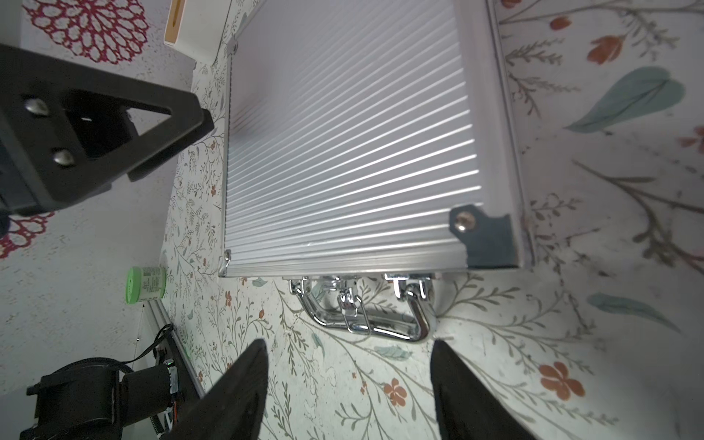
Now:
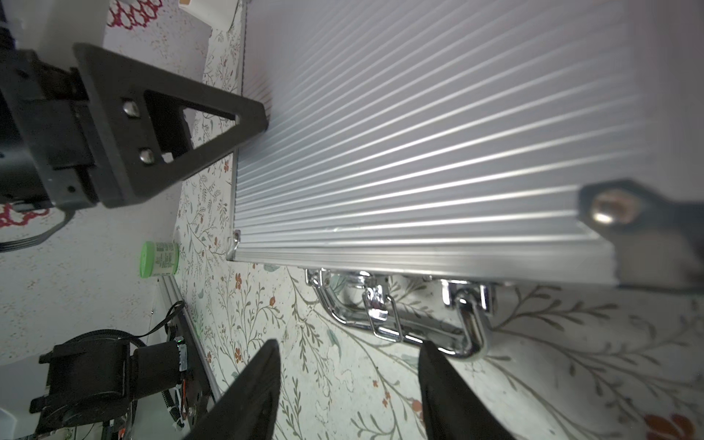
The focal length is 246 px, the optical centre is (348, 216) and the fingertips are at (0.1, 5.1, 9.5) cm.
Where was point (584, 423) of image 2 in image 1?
[503, 379]
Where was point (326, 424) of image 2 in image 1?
[314, 420]
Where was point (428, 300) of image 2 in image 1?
[391, 297]
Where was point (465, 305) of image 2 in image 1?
[412, 297]
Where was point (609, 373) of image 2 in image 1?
[516, 338]
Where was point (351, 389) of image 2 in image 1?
[334, 383]
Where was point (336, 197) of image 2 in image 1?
[308, 218]
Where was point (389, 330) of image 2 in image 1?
[360, 326]
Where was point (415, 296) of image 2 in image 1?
[382, 296]
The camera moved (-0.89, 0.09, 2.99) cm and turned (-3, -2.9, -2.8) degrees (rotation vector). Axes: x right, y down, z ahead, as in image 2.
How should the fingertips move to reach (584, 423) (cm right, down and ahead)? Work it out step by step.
Same point in image 1: (503, 379)
Lens distortion: small
Corrected for the turn = (503, 379) rotated by (3, 2.9, 2.8) degrees = (507, 374)
Parallax in x = 507 - 584 = -77 px
Pixels from centre = 507 - 348 = 159 px
Depth = (focal length * move right - pixels from centre * move ahead) / parallax = (246 * (-0.89) - 159 * 2.99) / (-77) = (-218.94 - 475.41) / (-77) = -694.35 / (-77) = 9.0 cm
Right of the camera: about 8.6 cm
Down from the camera: about 7.1 cm
From the fingertips = (right, down, depth) - fingertips = (8.6, 7.1, 9.0) - (0.1, 5.1, 9.5) = (8.5, 2.0, -0.5) cm
Would the fingertips close on that exact spot? no
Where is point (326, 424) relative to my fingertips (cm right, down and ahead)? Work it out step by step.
Same point in image 1: (314, 420)
Lens distortion: small
Corrected for the turn = (314, 420) rotated by (3, 2.9, 2.8) degrees = (319, 396)
Parallax in y = 396 - 424 = -28 px
Pixels from centre = 396 - 216 = 180 px
Depth = (focal length * move down - pixels from centre * move ahead) / parallax = (246 * 0.09 - 180 * 2.99) / (-28) = (22.14 - 538.2) / (-28) = -516.06 / (-28) = 18.4 cm
Right of the camera: about -1.7 cm
Down from the camera: about 14.6 cm
From the fingertips = (right, down, depth) - fingertips = (-1.7, 14.6, 18.4) - (0.1, 5.1, 9.5) = (-1.8, 9.5, 8.9) cm
Would the fingertips close on that exact spot? no
